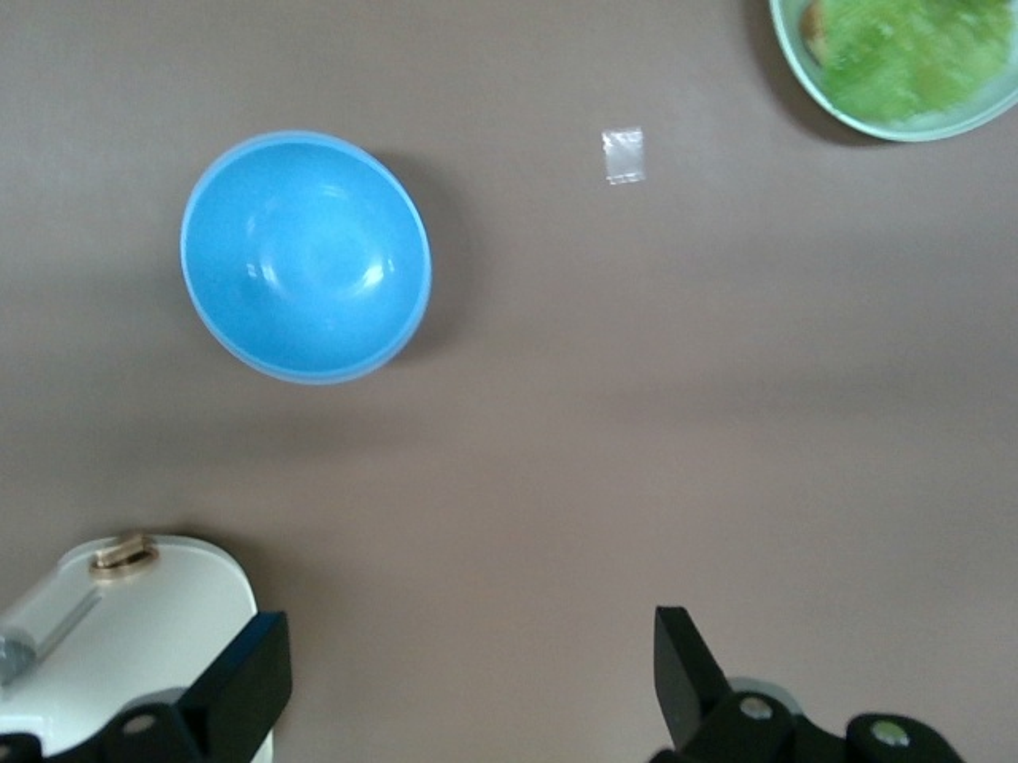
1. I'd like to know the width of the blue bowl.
135 mm.
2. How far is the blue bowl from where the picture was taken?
379 mm.
